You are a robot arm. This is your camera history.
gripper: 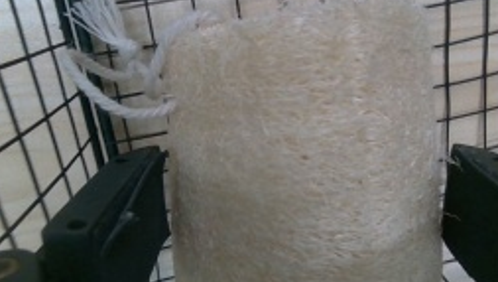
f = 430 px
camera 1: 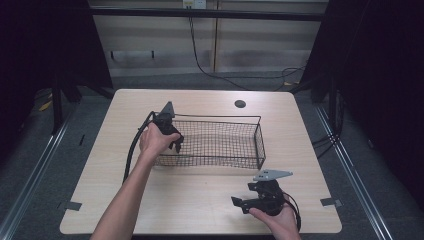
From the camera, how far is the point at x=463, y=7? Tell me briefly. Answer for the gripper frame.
Looks like 13.0 centimetres.
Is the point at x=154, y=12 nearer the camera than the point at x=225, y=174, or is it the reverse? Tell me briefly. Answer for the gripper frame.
Should be the point at x=225, y=174.
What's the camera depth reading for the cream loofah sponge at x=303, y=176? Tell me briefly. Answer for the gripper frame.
It's roughly 6.5 centimetres from the lens.
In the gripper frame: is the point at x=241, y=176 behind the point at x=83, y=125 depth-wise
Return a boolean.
false
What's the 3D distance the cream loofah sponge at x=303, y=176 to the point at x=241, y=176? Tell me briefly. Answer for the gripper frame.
The distance is about 1.0 centimetres.
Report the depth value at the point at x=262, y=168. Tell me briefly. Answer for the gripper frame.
Roughly 6.7 centimetres from the viewpoint.
